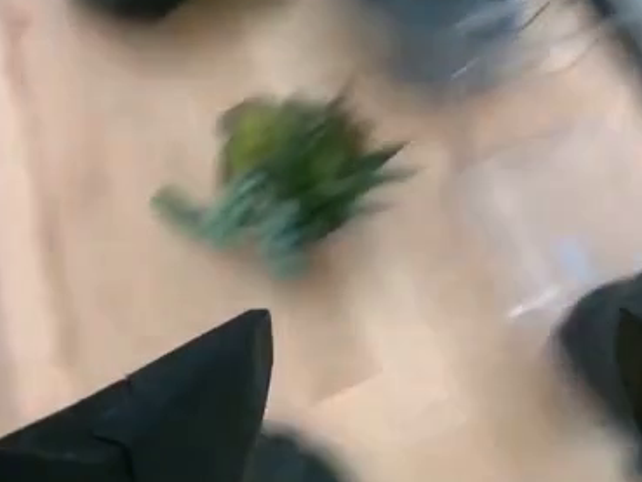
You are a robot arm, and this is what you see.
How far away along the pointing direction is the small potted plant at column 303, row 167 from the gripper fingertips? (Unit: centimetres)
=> 23.6 cm forward.
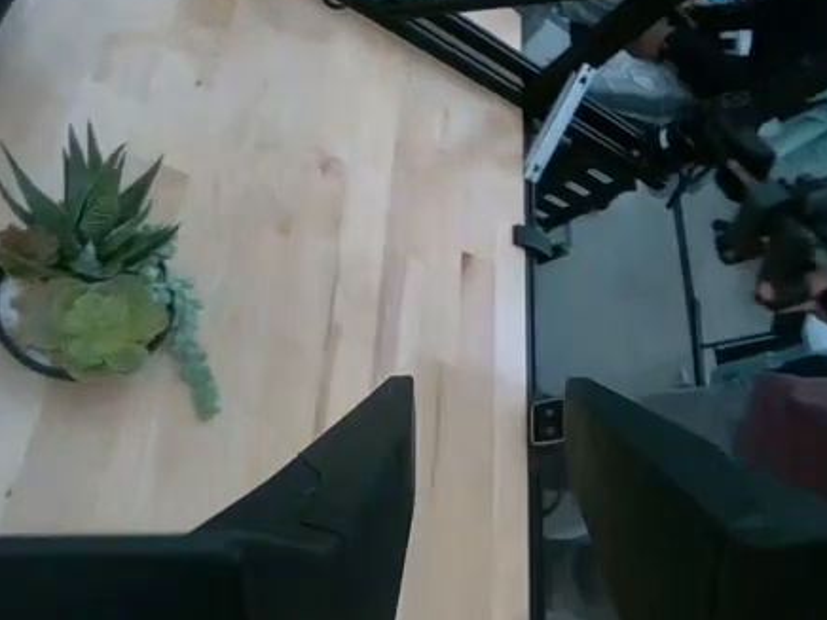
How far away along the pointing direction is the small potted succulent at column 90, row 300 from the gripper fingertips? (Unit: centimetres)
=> 23.0 cm forward.
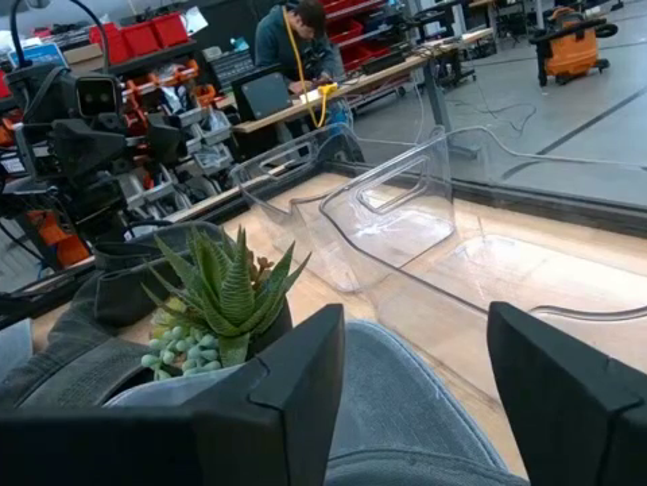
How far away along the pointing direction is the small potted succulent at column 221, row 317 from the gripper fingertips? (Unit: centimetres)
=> 15.2 cm forward.
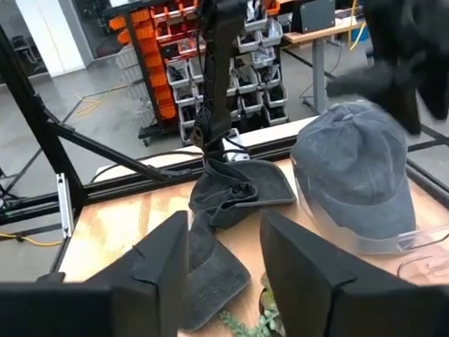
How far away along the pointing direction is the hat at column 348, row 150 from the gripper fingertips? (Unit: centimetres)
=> 30.8 cm forward.
